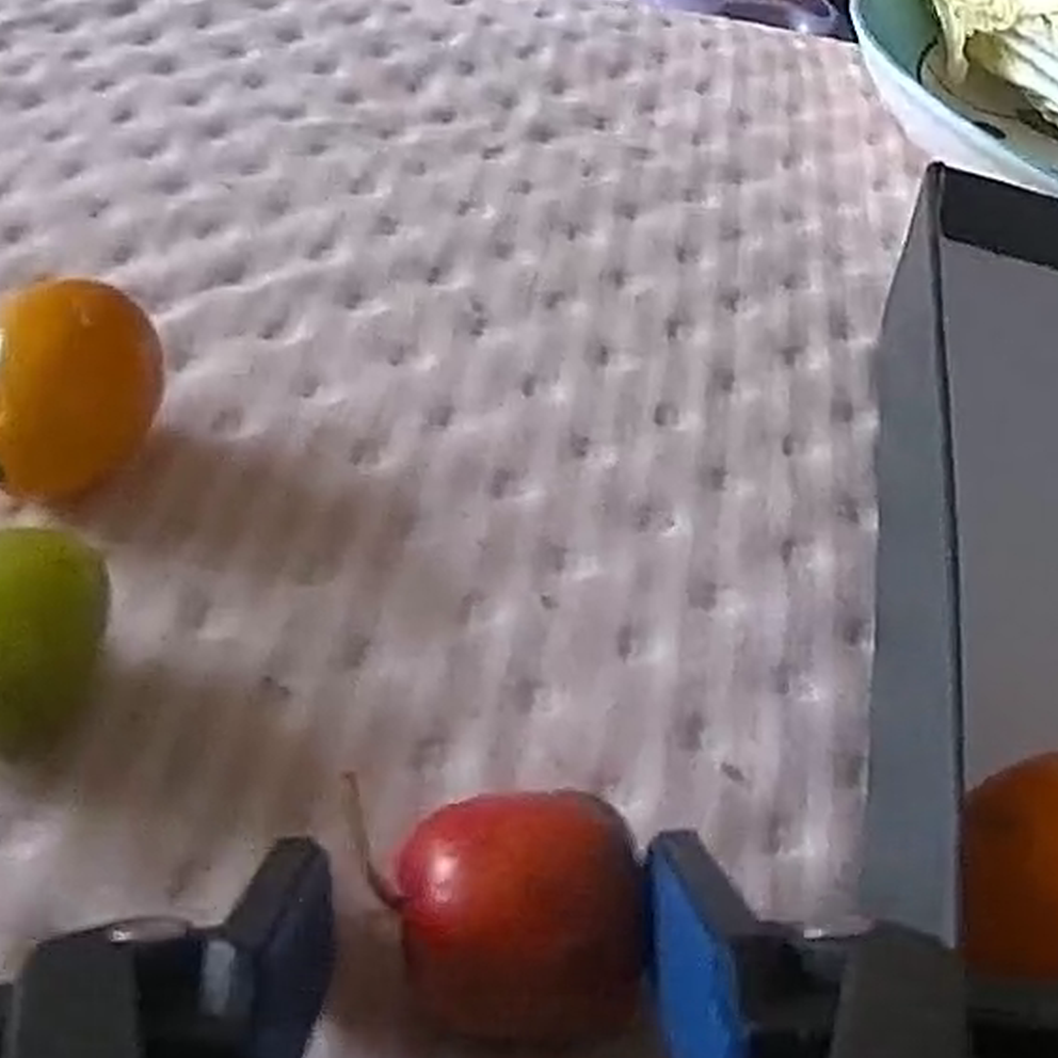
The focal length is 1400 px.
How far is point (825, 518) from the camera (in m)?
0.245
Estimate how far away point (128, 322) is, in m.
0.218
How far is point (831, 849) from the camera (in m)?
0.189
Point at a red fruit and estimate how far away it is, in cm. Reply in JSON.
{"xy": [518, 915], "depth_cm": 14.8}
